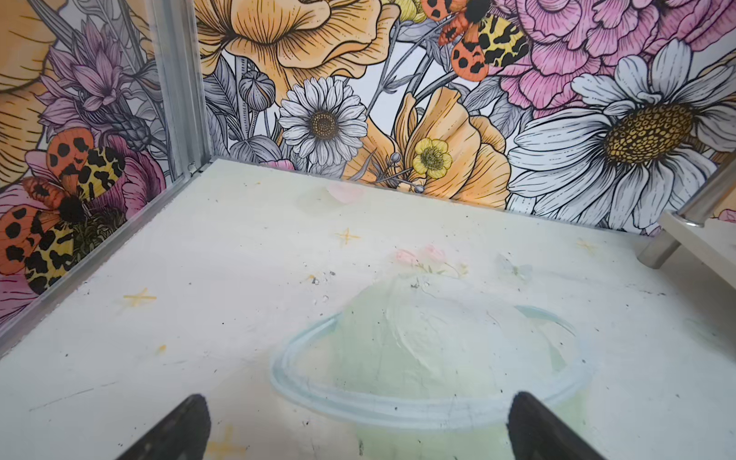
(1) What's the camera depth reading for the surface at 393,427 (m)? Roughly is fine.
Solution: 0.19
(2) Check whether the distance from the camera to the surface at 103,117 is below 0.14 m. Reply YES or NO.
Solution: NO
(3) Which is the closer of the two, the surface at 357,456 or the surface at 550,368?
Solution: surface at 357,456
(4) Between the surface at 54,100 and the surface at 120,84, which is at greater depth?
Solution: surface at 120,84
(5) The surface at 402,251 from the surface at 103,117, distance (m)? Roughly is fine.
Solution: 0.33
